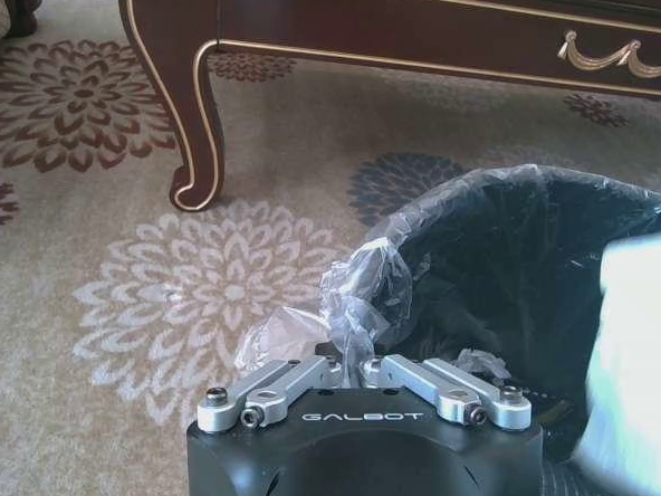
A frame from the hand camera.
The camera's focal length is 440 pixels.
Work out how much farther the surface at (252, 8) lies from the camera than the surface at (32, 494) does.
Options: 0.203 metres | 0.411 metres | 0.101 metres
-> 0.101 metres
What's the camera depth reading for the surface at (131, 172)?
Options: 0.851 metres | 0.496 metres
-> 0.851 metres
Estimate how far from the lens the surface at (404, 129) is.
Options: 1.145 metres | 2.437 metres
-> 1.145 metres
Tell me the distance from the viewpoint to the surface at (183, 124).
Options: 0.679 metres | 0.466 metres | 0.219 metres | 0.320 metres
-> 0.679 metres
